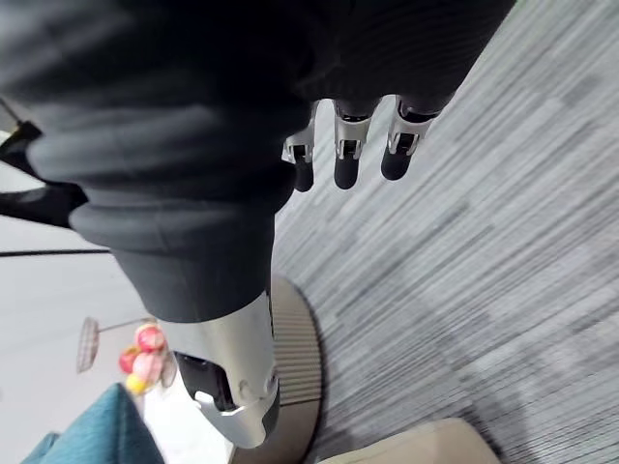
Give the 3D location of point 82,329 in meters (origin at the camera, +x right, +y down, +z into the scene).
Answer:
(-0.851, 0.332, 1.130)

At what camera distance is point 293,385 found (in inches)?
29.78

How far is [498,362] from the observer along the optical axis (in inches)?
21.02

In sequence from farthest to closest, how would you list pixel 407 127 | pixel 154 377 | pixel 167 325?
1. pixel 154 377
2. pixel 407 127
3. pixel 167 325

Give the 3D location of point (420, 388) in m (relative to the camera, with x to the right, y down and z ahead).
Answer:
(0.252, 0.308, 0.623)

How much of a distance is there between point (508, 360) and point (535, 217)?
26.7 centimetres

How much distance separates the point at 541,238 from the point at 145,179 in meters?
0.67

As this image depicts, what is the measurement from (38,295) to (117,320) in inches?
11.69

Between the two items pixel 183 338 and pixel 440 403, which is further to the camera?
pixel 440 403

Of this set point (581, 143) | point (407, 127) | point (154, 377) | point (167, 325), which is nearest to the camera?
point (167, 325)

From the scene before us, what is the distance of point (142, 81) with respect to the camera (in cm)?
4.0

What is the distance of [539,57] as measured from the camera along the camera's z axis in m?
0.61

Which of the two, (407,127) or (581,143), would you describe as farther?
(581,143)

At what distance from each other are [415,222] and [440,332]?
26.1cm

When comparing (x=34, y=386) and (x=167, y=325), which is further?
(x=34, y=386)

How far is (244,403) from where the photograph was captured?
8.1 cm

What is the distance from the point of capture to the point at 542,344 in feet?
1.63

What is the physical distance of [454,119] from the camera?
71.4cm

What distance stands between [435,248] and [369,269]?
0.590 ft

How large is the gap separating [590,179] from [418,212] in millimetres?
311

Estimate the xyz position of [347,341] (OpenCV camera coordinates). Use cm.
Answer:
(12.3, 26.4, 78.7)

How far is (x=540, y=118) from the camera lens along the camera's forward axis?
581 mm

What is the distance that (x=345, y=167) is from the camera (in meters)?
0.18
